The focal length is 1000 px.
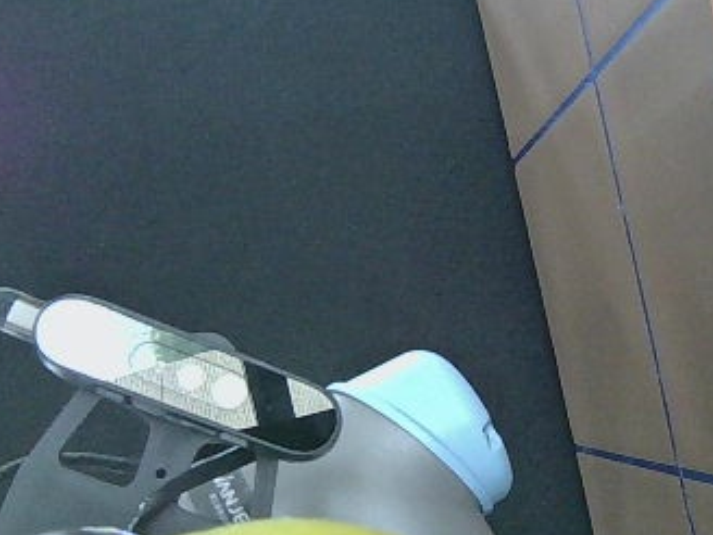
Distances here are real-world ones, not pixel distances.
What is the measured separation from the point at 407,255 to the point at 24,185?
0.49 meters

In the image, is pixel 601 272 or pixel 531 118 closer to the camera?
pixel 601 272

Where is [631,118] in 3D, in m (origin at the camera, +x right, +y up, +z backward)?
(0.249, 0.136, -0.902)

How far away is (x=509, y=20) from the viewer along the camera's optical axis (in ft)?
4.09

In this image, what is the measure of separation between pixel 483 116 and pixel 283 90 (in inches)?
10.58

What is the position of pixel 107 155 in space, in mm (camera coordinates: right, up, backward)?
(-315, 141, -1360)

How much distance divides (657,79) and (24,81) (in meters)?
0.86

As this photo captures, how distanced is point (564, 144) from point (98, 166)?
0.61m

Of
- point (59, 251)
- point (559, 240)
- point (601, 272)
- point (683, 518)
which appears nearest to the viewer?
point (683, 518)

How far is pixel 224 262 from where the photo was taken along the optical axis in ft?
4.44

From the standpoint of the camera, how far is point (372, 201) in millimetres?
1366

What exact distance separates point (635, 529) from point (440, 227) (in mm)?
482

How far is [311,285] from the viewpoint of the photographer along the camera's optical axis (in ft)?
4.44

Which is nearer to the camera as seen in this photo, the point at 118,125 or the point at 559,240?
the point at 559,240

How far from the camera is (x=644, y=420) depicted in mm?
1022

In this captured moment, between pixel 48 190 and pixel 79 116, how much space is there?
102 millimetres

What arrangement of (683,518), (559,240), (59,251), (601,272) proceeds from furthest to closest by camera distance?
1. (59,251)
2. (559,240)
3. (601,272)
4. (683,518)

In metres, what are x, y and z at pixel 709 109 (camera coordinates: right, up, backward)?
(0.263, 0.119, -0.735)

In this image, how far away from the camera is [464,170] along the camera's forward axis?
137.4 centimetres

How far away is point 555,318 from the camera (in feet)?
4.28

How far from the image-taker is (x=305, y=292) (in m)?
1.35

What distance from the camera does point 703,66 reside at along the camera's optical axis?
73.6 centimetres
